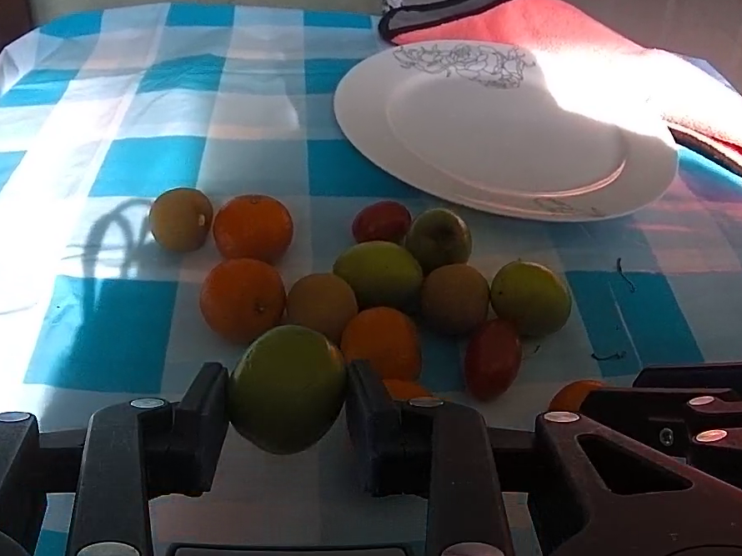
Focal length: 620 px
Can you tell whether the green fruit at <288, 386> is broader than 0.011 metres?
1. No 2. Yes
2. Yes
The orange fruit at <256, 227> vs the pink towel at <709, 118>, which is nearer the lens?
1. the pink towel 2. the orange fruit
2. the orange fruit
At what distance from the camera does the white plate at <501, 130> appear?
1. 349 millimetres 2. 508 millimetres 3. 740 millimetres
1. 349 millimetres
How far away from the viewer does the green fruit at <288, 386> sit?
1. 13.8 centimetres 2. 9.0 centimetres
1. 13.8 centimetres
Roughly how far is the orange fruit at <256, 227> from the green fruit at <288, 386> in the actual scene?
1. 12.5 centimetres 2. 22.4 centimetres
1. 12.5 centimetres
